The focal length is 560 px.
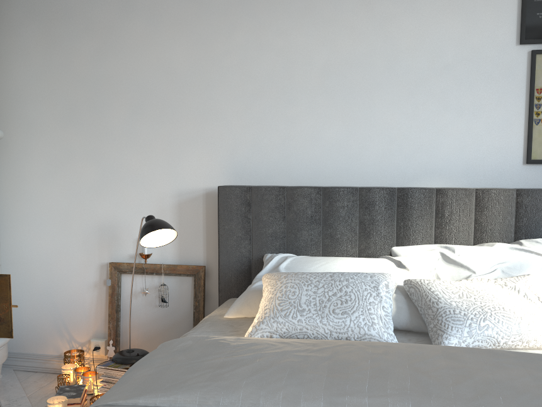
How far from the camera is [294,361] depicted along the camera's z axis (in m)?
1.52

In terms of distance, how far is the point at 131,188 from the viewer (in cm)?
294

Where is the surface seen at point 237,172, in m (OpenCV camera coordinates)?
(-0.17, -0.15, 2.82)

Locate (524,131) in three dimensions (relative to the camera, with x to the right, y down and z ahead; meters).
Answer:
(1.15, -0.33, 2.53)

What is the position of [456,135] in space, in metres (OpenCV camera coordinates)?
(0.86, -0.31, 2.59)

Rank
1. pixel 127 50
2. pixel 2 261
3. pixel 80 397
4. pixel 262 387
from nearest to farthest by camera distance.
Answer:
pixel 262 387 → pixel 80 397 → pixel 127 50 → pixel 2 261

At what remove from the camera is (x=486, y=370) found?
1442 millimetres

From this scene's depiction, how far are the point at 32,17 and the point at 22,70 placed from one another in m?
0.28

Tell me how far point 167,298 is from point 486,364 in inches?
72.7

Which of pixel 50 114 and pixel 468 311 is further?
pixel 50 114

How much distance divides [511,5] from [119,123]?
1966 mm

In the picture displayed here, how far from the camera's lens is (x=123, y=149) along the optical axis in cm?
294

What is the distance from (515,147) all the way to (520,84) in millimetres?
279

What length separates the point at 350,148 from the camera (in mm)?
2694

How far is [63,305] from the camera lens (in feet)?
10.1

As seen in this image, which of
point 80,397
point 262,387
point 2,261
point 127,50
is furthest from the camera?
point 2,261

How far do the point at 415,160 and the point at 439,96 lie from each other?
0.32m

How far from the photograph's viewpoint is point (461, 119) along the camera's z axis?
258 centimetres

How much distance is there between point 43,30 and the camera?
2.99 meters

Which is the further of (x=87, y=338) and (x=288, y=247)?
(x=87, y=338)

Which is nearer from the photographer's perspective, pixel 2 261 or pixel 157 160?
pixel 157 160

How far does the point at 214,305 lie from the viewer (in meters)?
2.89

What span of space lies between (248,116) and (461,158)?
1.04 metres
